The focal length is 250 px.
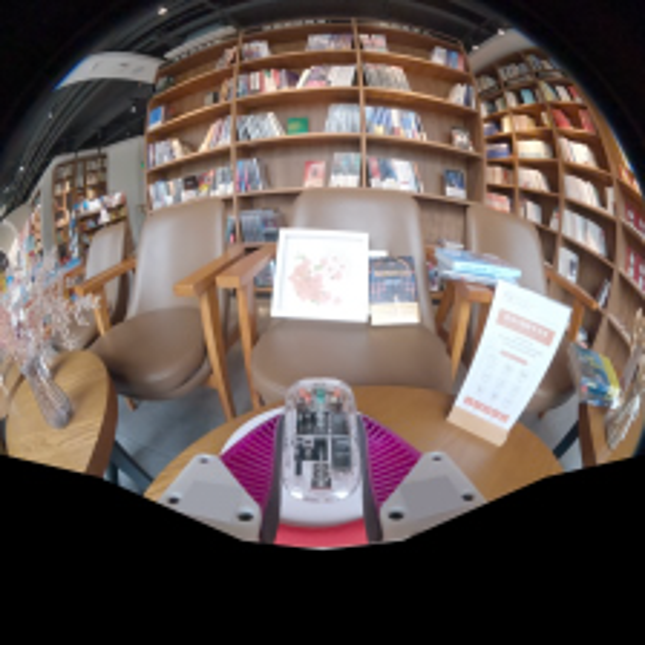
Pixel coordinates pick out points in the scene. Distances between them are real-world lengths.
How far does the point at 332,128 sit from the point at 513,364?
5.612 ft

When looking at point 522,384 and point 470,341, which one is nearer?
point 522,384

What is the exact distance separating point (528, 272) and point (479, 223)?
31.9cm

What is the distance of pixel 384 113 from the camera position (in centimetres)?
119.5

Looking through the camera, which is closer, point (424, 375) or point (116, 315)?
point (424, 375)

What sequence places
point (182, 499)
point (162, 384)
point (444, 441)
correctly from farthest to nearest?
1. point (162, 384)
2. point (444, 441)
3. point (182, 499)

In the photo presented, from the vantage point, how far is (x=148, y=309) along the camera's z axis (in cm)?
89.0

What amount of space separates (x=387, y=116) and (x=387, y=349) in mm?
1560

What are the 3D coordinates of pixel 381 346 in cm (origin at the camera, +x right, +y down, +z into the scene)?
(15.7, 6.8, 66.1)

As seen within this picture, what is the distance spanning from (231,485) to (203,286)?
0.57 m

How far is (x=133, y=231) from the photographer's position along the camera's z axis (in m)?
3.84

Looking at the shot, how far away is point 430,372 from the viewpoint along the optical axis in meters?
0.57

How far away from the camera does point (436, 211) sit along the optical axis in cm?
175.8

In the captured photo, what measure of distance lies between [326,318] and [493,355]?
0.56m

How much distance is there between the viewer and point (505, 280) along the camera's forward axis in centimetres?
51.1

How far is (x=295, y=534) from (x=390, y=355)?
0.51 m

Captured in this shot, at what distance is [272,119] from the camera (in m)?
1.27

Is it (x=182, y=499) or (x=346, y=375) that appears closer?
(x=182, y=499)

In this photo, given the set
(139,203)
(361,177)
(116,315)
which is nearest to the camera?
(116,315)

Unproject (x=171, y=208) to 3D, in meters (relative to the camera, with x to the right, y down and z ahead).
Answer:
(-0.645, -0.481, 0.850)

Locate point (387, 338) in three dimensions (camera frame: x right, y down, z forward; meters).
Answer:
(0.183, 0.048, 0.701)

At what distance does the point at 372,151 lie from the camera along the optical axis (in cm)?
155.7

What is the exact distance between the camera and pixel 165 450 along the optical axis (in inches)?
29.65
